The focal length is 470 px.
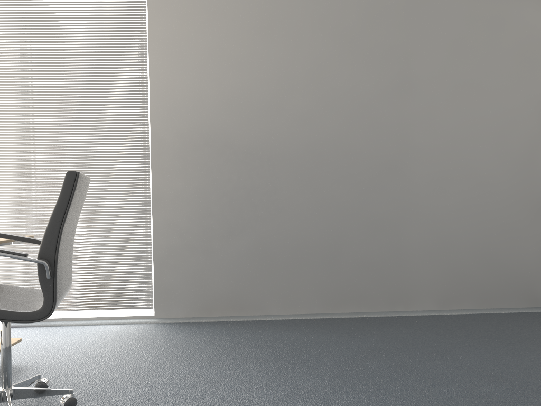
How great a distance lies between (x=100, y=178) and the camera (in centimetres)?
358

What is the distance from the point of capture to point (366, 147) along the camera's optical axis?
3585 mm

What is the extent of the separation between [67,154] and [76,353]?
152 centimetres

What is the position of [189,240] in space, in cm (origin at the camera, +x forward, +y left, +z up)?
(354, 61, -29)

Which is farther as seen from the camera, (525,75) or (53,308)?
(525,75)

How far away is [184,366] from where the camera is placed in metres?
2.60

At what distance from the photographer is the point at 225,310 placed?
11.7ft

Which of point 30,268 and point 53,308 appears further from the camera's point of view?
point 30,268

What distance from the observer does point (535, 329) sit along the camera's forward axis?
3.16 m

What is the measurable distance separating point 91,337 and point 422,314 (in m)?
2.42

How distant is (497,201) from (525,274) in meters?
0.61

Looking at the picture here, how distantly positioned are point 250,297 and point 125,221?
112 centimetres

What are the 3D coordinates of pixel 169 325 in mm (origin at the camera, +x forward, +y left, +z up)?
(3427, 736, -899)

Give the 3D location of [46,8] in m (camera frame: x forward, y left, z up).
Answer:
(3.56, 1.70, 1.47)

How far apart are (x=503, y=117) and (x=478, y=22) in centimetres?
75

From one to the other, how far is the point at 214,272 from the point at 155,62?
164 cm

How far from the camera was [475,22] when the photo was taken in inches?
142

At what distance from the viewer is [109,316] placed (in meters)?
3.54

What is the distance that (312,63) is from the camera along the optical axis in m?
3.56

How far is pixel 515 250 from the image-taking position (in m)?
3.64
